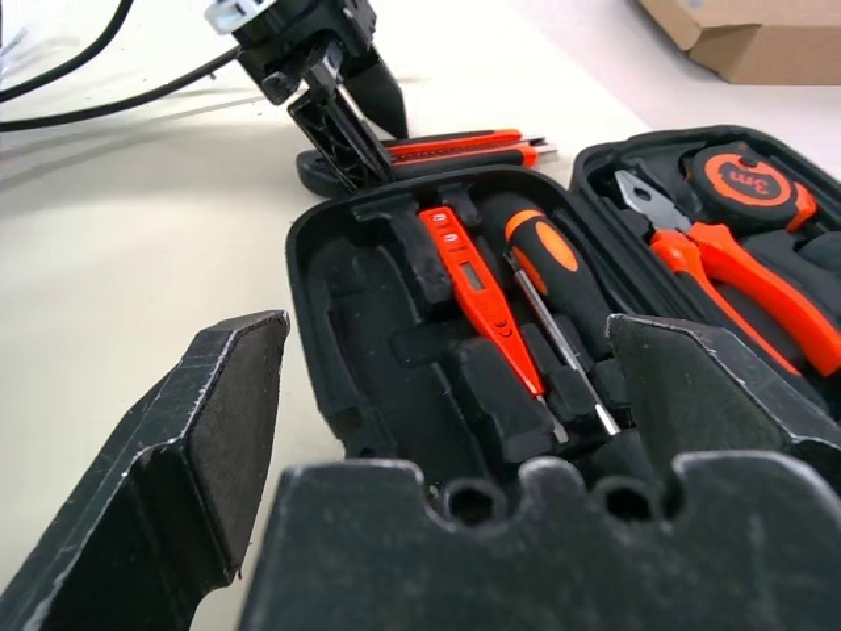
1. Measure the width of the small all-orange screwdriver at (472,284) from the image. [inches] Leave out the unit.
0.8
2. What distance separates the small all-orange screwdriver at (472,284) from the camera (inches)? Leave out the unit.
8.8
